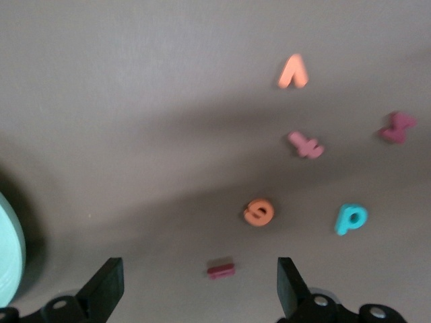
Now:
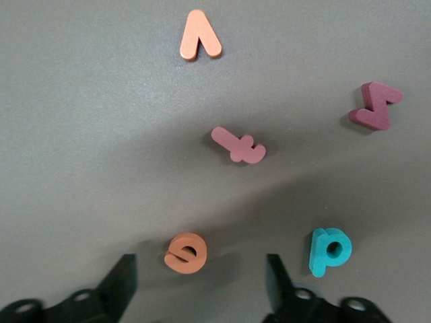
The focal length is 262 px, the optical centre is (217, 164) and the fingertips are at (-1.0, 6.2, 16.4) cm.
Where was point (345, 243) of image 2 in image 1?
[362, 214]
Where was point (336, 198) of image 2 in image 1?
[361, 184]
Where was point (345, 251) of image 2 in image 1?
[361, 219]
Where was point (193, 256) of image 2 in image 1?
[264, 214]
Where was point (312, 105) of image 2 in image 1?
[356, 123]
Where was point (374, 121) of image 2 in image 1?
[394, 137]
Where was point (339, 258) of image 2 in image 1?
[356, 224]
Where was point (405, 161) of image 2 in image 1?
[410, 165]
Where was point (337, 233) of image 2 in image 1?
[358, 207]
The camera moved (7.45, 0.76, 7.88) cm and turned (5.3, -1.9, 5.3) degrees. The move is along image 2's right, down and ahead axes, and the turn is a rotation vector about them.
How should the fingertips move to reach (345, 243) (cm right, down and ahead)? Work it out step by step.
In image 1: (362, 214)
Lens distortion: small
With the camera's turn undone = (362, 214) rotated by (-5.3, 1.9, -5.3) degrees = (382, 226)
Parallax in x = 382 − 345 = 37 px
Pixels from centre = 382 − 217 = 165 px
Depth = (focal length × move right − pixels from centre × move ahead) / parallax = (262 × 7.45 − 165 × 7.88) / 37 = (1951.9 − 1300.2) / 37 = 651.7 / 37 = 17.6 cm
Right of the camera = (x − centre x) × depth / focal length = (345 − 217) × 17.6 / 262 = 8.6 cm
Down from the camera = (y − centre y) × depth / focal length = (243 − 164) × 17.6 / 262 = 5.3 cm
Offset = (right, down, depth) − fingertips = (8.6, 5.3, 17.6) − (-1.0, 6.2, 16.4) = (9.6, -0.9, 1.2) cm
Between the fingers? no
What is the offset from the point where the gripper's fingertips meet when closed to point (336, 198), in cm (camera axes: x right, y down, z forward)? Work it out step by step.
In image 1: (361, 184)
Lens distortion: small
With the camera's turn undone = (361, 184) rotated by (-5.3, 1.9, -5.3) degrees = (376, 195)
Parallax in x = 376 − 336 = 40 px
Pixels from centre = 376 − 217 = 159 px
Depth = (focal length × move right − pixels from centre × move ahead) / parallax = (262 × 7.45 − 159 × 7.88) / 40 = (1951.9 − 1252.92) / 40 = 698.98 / 40 = 17.5 cm
Right of the camera = (x − centre x) × depth / focal length = (336 − 217) × 17.5 / 262 = 7.9 cm
Down from the camera = (y − centre y) × depth / focal length = (198 − 164) × 17.5 / 262 = 2.3 cm
Offset = (right, down, depth) − fingertips = (7.9, 2.3, 17.5) − (-1.0, 6.2, 16.4) = (8.9, -3.9, 1.1) cm
Between the fingers? no
